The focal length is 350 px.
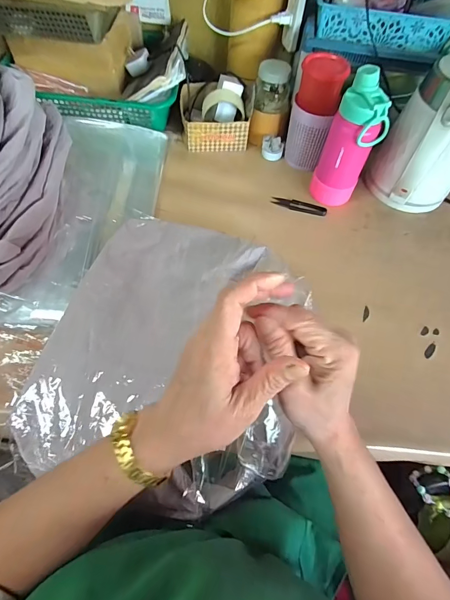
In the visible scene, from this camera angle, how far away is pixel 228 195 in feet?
2.13

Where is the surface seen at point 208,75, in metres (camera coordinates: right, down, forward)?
(-0.035, -0.479, 0.727)

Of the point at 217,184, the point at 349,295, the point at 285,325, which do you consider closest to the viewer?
the point at 285,325

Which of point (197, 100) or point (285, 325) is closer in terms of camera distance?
point (285, 325)

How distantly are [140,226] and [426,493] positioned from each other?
0.56 meters

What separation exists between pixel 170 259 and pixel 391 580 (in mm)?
422

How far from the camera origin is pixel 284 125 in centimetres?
67.9

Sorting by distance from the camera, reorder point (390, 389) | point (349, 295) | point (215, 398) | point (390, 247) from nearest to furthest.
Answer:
point (215, 398)
point (390, 389)
point (349, 295)
point (390, 247)

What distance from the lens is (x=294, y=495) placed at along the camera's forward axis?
1.579ft

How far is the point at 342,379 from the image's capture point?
26.0 centimetres

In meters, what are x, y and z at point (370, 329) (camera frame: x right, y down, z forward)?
(0.215, 0.042, 0.515)

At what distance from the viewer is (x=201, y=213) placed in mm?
622

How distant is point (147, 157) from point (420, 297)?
0.54 metres

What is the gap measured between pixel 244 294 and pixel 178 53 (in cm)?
59.3

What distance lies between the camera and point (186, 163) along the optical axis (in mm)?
677

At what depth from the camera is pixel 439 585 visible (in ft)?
0.95

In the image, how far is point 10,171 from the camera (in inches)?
17.91

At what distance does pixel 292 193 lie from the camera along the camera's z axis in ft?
2.11

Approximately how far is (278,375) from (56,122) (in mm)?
580

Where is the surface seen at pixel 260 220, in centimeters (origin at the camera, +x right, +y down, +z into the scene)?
(6.3, -14.2, 61.9)

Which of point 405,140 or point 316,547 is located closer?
point 316,547

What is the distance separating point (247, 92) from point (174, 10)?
9.69 inches

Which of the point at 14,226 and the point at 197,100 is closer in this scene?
the point at 14,226
